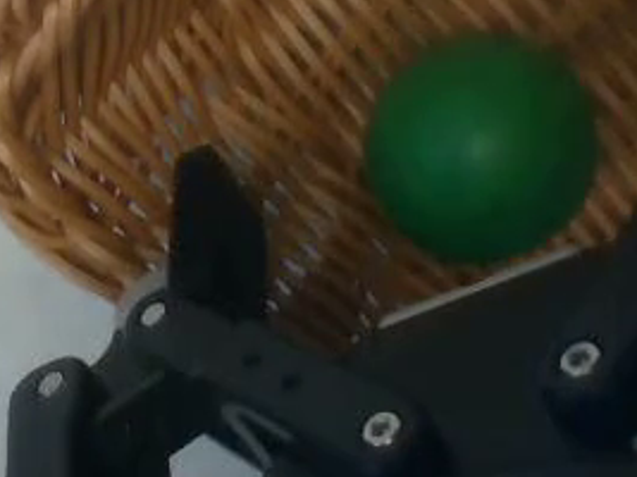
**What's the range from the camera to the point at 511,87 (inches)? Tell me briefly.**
Approximately 10.4 inches.

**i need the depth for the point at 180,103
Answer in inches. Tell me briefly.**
Around 11.1 inches.

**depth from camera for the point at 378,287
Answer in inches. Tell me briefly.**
12.4 inches.

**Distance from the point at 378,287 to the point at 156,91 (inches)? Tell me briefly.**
It comes to 2.7 inches.

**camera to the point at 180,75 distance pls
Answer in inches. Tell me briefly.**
Its depth is about 11.1 inches.

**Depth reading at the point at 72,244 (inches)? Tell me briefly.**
Roughly 10.3 inches from the viewpoint.

